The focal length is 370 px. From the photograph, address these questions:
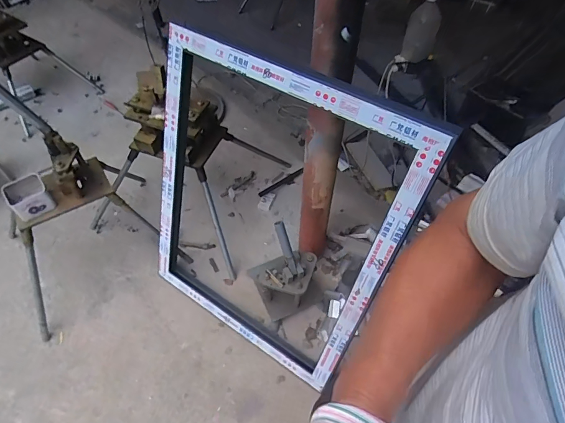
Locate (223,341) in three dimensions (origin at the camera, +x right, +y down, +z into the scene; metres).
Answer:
(-0.227, 0.503, 1.446)

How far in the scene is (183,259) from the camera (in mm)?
1650

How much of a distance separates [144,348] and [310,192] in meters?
0.86

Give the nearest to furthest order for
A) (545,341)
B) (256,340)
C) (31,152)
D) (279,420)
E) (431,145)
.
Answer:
(545,341)
(431,145)
(279,420)
(256,340)
(31,152)

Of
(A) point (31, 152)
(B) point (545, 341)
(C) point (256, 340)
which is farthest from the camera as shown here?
(A) point (31, 152)

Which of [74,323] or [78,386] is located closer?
[78,386]

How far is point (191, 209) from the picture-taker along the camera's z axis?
186.3cm

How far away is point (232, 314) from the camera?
1465 mm

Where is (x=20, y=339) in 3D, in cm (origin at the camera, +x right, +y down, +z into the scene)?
(-100.4, 49.3, 143.8)

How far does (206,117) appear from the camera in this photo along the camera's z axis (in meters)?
1.47

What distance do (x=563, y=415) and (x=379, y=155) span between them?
6.867 feet

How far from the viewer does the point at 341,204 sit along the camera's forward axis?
185.0 centimetres

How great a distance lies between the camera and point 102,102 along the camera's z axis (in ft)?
7.85

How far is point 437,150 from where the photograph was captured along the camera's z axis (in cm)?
78.6

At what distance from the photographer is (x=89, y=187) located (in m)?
1.41

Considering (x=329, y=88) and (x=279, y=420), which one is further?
(x=279, y=420)

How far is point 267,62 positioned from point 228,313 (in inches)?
37.51

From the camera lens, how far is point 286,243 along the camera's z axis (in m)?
1.28

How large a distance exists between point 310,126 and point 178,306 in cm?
92.1

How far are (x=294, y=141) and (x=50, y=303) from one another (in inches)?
59.44

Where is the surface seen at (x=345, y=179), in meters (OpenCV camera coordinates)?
(0.336, -0.172, 2.011)

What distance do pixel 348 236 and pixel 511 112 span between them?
4.642ft

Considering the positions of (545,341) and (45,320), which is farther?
(45,320)
